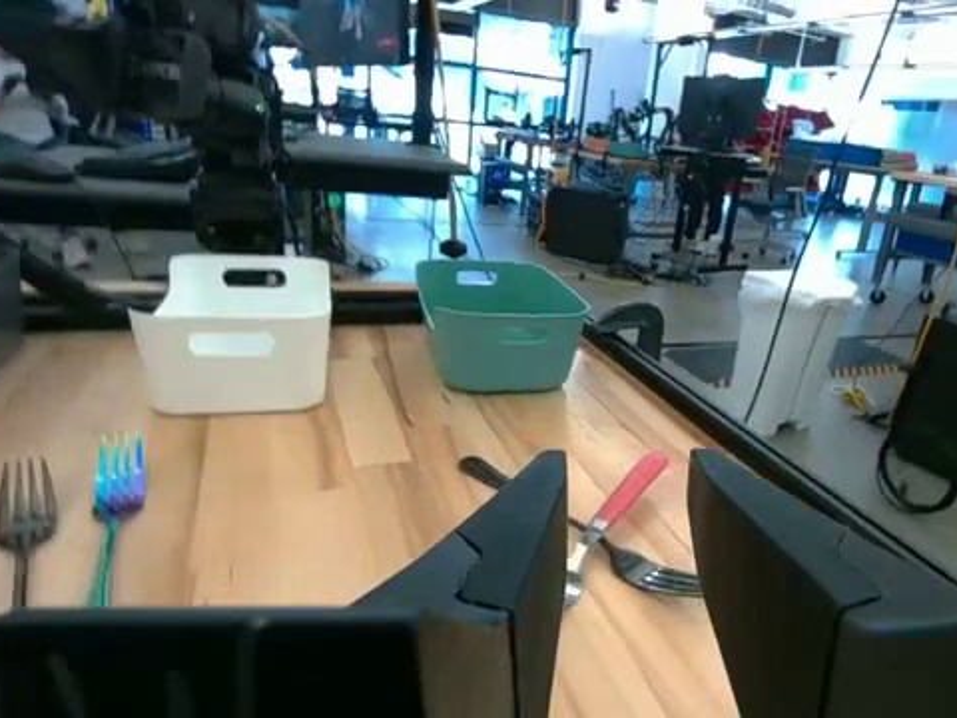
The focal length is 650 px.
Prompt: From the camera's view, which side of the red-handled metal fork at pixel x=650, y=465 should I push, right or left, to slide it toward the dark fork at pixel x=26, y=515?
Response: Right

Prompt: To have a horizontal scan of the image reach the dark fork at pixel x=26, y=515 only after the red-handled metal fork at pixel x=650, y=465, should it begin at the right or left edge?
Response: Right

